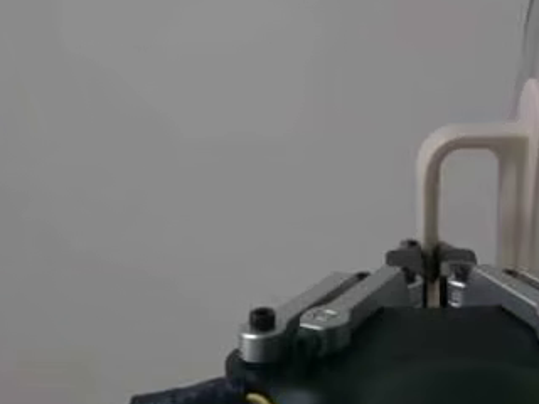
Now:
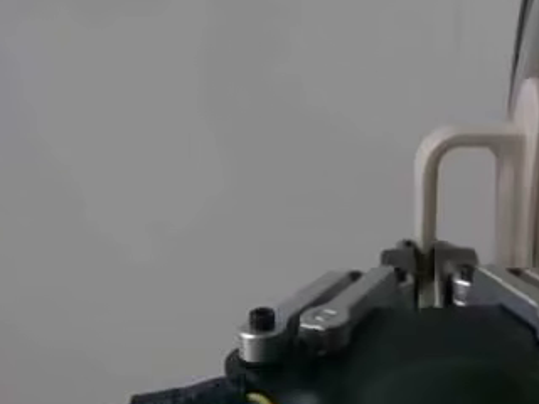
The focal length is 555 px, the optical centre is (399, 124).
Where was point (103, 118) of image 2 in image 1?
out of view
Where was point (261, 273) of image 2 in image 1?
out of view
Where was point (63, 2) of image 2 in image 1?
out of view
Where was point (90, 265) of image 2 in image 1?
out of view
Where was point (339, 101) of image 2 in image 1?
out of view
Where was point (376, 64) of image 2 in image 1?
out of view
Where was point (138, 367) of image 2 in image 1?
[204, 76]
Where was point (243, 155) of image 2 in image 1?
out of view
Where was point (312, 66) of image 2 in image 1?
out of view
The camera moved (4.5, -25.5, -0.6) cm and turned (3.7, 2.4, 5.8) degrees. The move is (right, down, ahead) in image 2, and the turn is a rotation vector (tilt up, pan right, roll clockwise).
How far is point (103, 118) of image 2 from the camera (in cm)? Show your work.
Match in image 1: out of view, so can't triangulate
Depth by eye ≈ 55.3 cm
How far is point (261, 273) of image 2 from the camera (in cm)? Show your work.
Match in image 1: out of view, so can't triangulate
Depth by eye ≈ 57.8 cm
